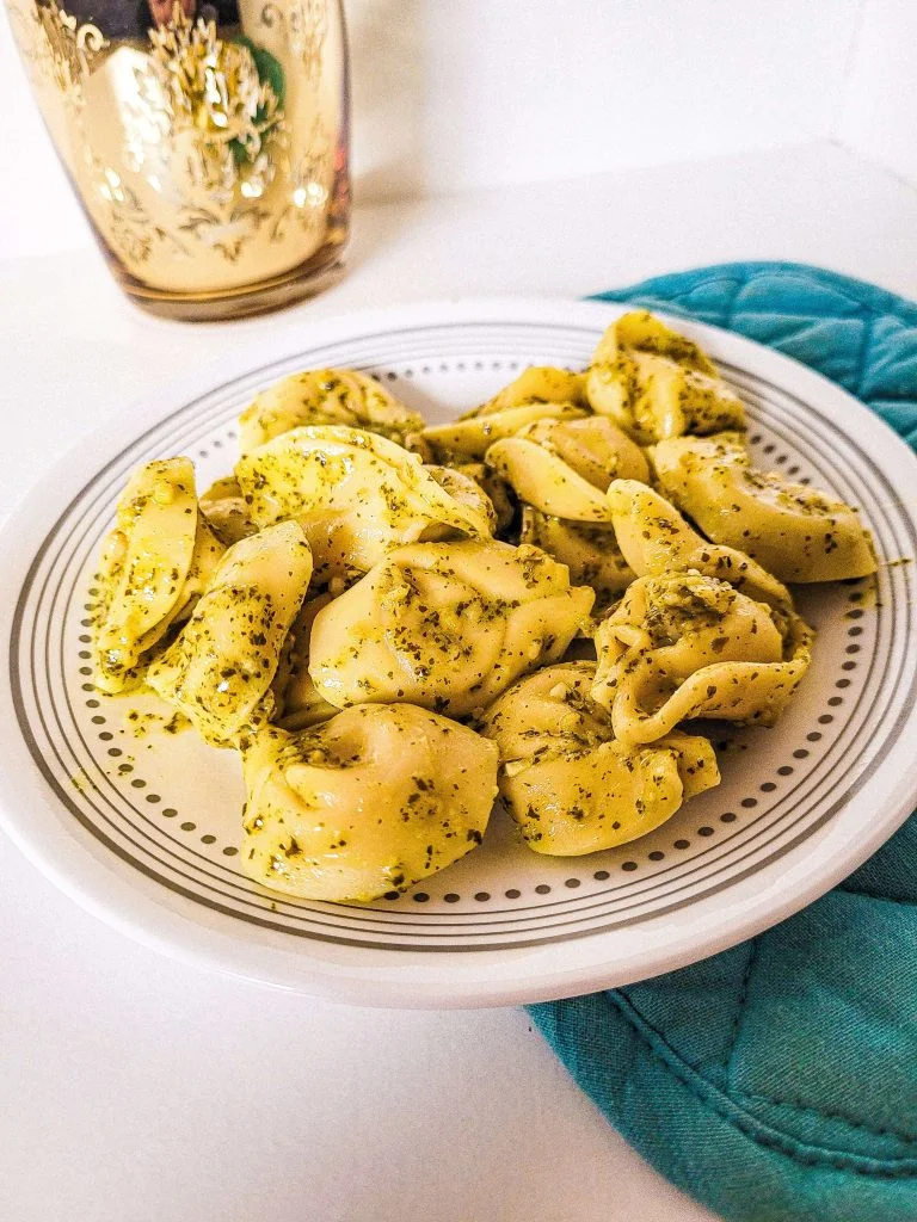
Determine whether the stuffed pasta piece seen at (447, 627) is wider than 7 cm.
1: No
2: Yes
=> 1
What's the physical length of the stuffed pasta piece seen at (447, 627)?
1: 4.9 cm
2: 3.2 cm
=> 1
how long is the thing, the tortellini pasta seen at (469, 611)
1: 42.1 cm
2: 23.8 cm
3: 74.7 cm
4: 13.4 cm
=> 4
